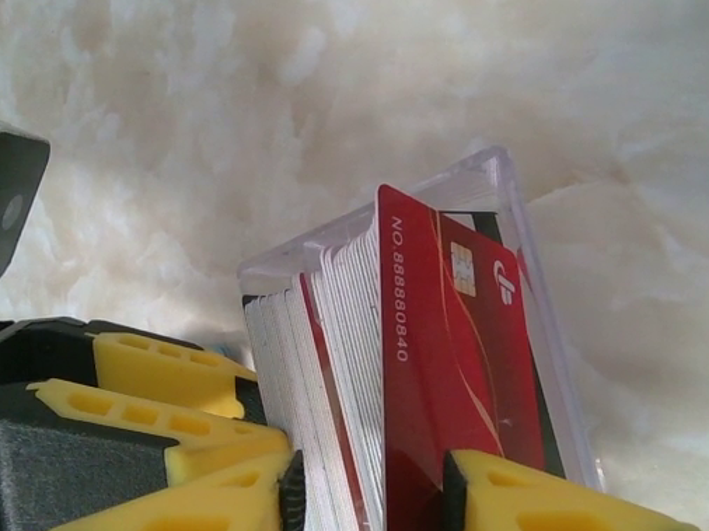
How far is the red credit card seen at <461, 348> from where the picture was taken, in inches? About 4.3in from the camera.
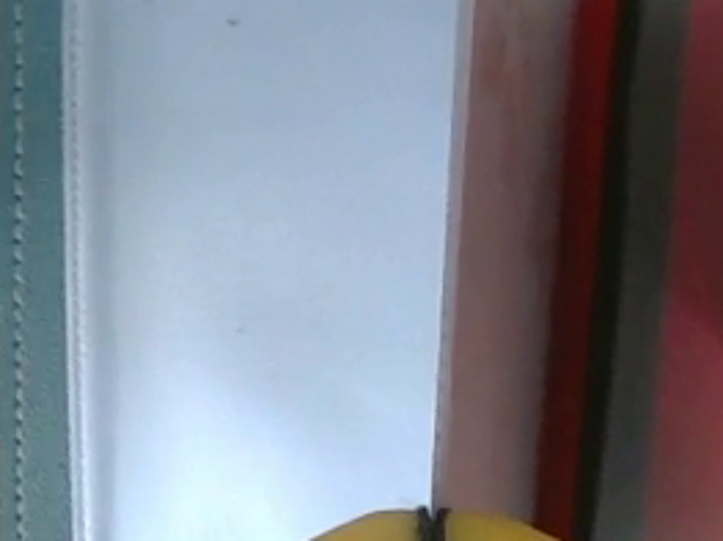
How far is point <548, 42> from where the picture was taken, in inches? About 4.5in from the camera.
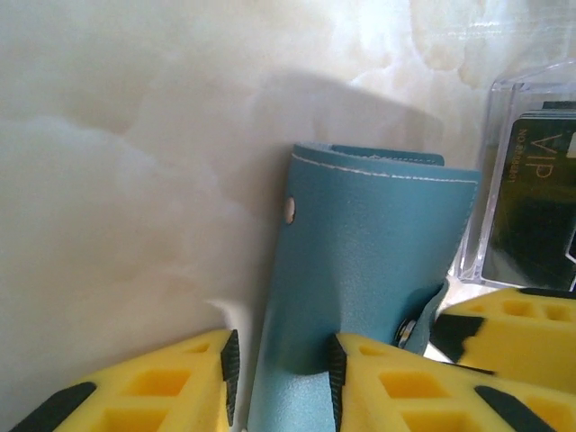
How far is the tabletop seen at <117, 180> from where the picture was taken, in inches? About 2.6in from the camera.
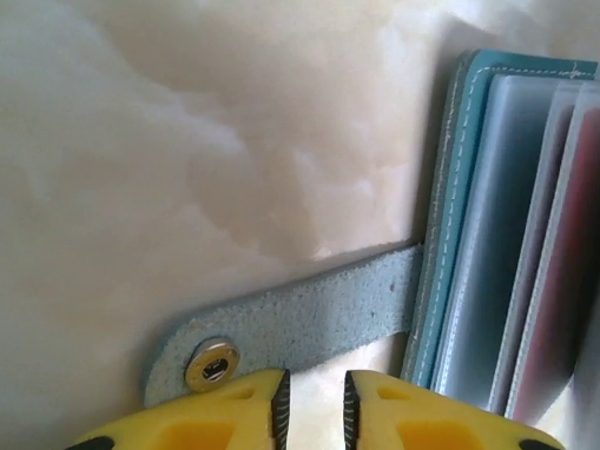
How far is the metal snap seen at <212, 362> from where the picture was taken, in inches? About 3.1in from the camera.
